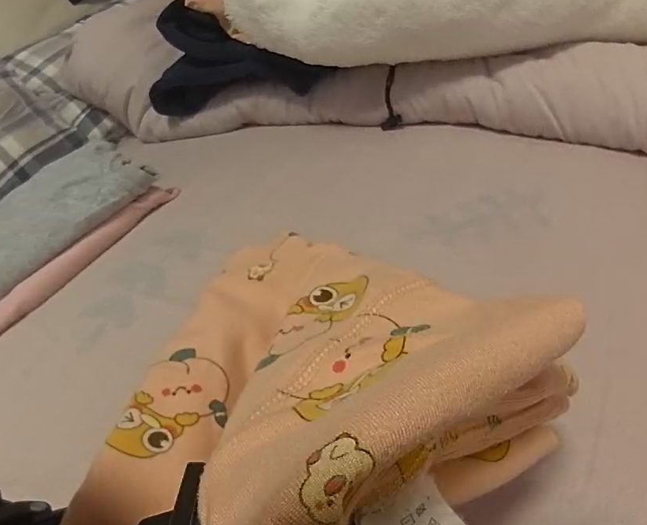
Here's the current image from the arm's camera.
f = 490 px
[INFO] distance from camera to the white care label: 101 mm
